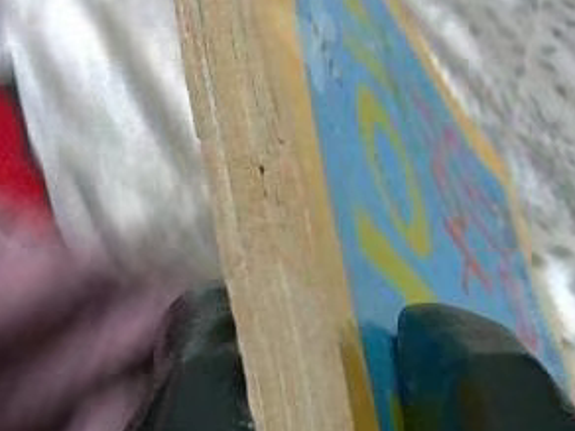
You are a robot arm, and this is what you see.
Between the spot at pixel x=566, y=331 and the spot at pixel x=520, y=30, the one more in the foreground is the spot at pixel x=566, y=331.
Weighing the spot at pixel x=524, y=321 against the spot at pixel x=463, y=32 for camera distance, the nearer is the spot at pixel x=524, y=321.
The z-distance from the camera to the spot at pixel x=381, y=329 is 0.090 meters.
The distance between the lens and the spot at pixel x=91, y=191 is 0.242 meters.
